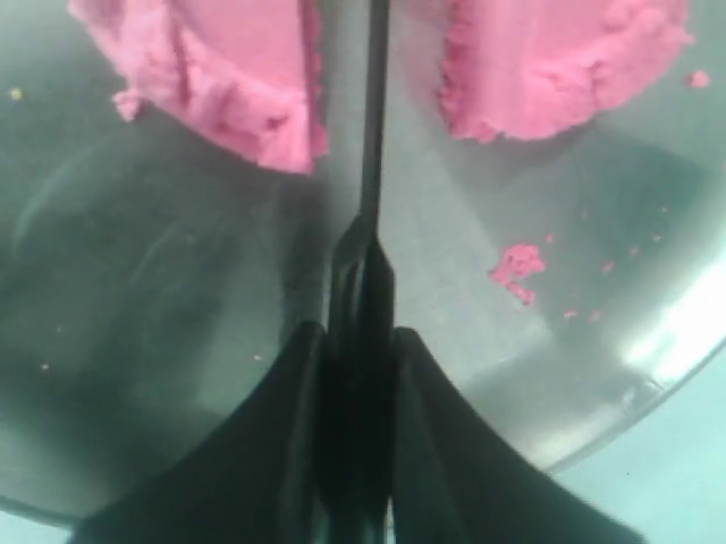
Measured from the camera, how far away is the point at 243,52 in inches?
3.33

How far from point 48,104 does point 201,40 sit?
0.125 ft

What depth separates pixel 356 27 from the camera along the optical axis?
0.364 ft

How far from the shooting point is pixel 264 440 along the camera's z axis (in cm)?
7.4

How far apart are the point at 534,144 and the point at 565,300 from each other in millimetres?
42

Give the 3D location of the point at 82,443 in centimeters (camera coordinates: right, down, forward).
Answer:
(-6.0, 4.2, 12.2)

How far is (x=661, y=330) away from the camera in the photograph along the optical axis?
154mm

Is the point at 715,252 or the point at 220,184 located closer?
the point at 220,184

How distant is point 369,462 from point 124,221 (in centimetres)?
6.7

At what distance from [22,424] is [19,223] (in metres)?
0.043

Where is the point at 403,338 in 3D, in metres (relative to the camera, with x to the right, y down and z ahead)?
(0.008, 0.018, 0.109)

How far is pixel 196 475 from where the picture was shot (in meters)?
0.066

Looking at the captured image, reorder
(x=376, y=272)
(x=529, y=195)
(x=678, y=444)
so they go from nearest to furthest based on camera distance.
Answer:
(x=376, y=272), (x=529, y=195), (x=678, y=444)

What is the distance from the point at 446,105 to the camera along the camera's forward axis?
4.63 inches

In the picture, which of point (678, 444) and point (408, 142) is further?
point (678, 444)

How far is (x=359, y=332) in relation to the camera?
107 mm

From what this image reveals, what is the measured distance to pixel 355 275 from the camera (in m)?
0.106

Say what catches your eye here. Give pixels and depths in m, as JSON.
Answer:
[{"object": "black knife", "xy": [372, 147], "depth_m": 0.119}]
